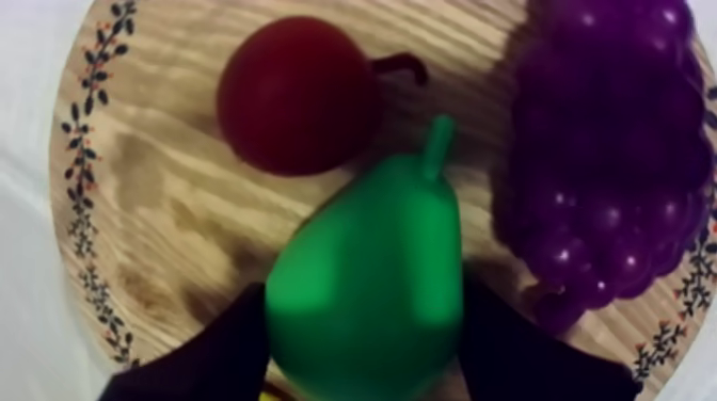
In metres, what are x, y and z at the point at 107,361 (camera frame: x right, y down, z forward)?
(-0.165, 0.103, 0.220)

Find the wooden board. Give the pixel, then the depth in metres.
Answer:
[160, 203], 0.177 metres

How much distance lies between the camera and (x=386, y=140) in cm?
15.3

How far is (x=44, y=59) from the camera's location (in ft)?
0.573

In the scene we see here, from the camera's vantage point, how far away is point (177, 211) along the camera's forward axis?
0.177m

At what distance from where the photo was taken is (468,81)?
141 mm

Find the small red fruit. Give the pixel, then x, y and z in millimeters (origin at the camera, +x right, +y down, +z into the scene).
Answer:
[292,95], at (-17, -29, 107)

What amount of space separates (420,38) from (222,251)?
123 millimetres

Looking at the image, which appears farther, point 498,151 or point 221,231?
point 221,231

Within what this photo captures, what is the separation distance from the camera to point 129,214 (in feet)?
0.587

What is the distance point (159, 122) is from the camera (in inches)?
6.50

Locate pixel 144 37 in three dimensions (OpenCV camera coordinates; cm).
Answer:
(-9.4, -7.3, 15.3)

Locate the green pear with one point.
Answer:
(368, 284)

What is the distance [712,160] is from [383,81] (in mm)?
118

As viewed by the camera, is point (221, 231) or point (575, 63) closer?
point (575, 63)

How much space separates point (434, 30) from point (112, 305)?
20.7 centimetres

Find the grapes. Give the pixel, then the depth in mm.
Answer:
[614, 160], 91 mm

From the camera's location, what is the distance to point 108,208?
17.8 cm

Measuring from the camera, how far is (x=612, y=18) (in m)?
0.084

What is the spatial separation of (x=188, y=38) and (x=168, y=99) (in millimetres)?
28

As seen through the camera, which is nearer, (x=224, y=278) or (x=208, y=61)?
(x=208, y=61)
